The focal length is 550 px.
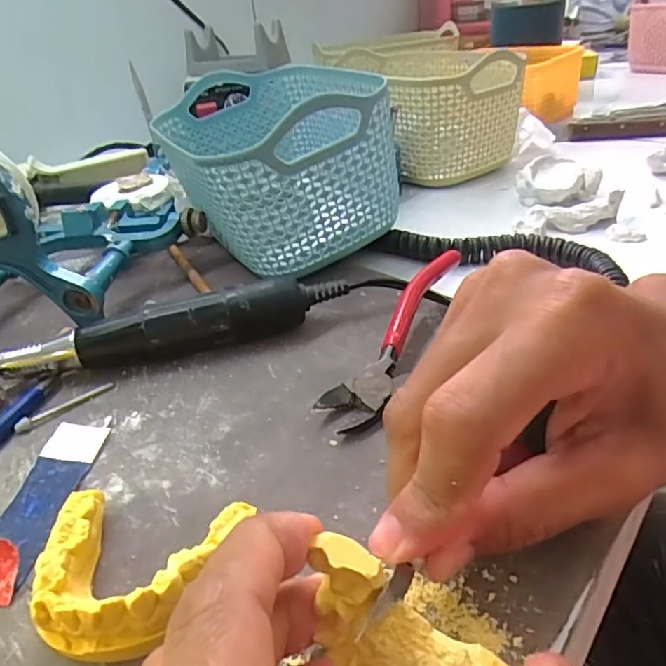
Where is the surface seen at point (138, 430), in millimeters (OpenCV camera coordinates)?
(-80, 40, 227)

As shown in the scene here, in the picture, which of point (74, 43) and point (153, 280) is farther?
point (74, 43)

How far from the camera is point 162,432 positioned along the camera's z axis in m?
0.23

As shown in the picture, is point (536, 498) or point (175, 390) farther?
point (175, 390)

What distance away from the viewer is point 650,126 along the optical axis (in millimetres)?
523

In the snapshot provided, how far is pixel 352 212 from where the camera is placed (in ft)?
1.02

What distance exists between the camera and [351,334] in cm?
27.4

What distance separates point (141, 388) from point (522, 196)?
11.61 inches

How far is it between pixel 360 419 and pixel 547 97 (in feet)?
1.64

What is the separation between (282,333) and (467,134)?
0.25 metres

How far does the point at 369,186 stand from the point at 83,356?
0.17 meters

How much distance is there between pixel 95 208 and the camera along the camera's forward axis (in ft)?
1.23

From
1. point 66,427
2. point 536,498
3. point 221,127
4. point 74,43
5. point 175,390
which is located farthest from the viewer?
point 74,43

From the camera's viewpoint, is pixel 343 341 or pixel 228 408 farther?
pixel 343 341

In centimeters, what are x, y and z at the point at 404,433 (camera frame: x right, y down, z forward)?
(2.0, 2.8, 15.2)

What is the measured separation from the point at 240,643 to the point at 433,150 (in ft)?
1.30

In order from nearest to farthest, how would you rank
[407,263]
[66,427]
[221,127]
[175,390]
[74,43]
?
[66,427]
[175,390]
[407,263]
[221,127]
[74,43]

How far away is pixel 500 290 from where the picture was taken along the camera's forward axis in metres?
0.15

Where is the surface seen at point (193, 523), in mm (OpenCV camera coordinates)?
(-47, 63, 184)

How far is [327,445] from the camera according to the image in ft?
0.69

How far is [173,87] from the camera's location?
72.0cm

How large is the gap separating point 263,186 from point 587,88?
0.71 meters

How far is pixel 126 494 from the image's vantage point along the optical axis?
0.648 feet
